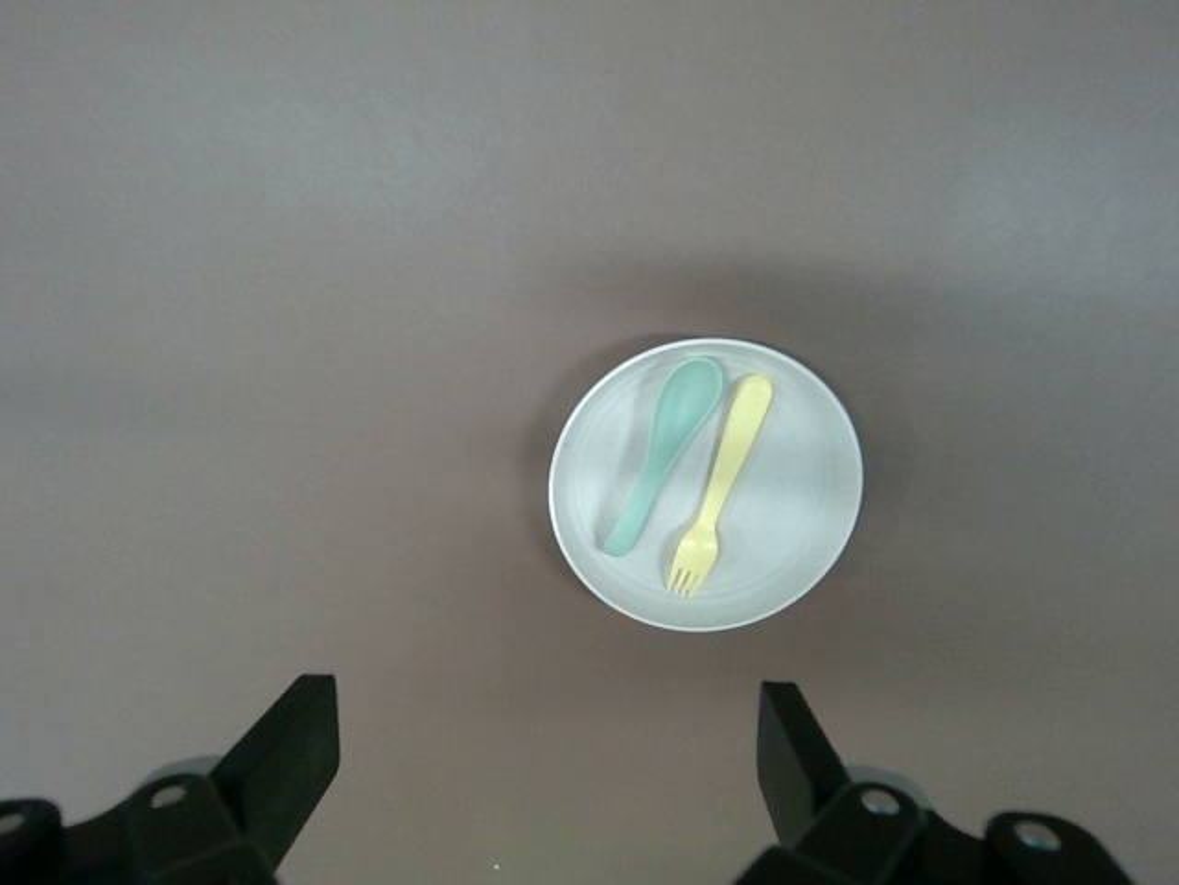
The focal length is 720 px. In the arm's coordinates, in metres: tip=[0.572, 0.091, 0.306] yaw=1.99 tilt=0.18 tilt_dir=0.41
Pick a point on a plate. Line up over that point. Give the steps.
Plate: at (802, 491)
Spot straight below the gripper: (578, 424)
Gap right in the image ≈ 0.147 m
Gap up in the image ≈ -0.053 m
Image right, in the arm's axes = (cos(yaw), sin(yaw)) = (cos(1.99), sin(1.99)) = (-0.407, 0.913)
Image up, in the arm's axes = (-sin(yaw), cos(yaw)) = (-0.913, -0.407)
Move = gap right × image right + gap up × image up = 0.147 × (-0.407, 0.913) + (-0.053) × (-0.913, -0.407) = (-0.011, 0.156) m
Goal = tip + move = (0.572, 0.091) + (-0.011, 0.156) = (0.561, 0.247) m
Length of the move = √((-0.011)² + 0.156²) = 0.156 m
Already lined up (within 0.02 m)? 0.156 ≥ 0.02, so no
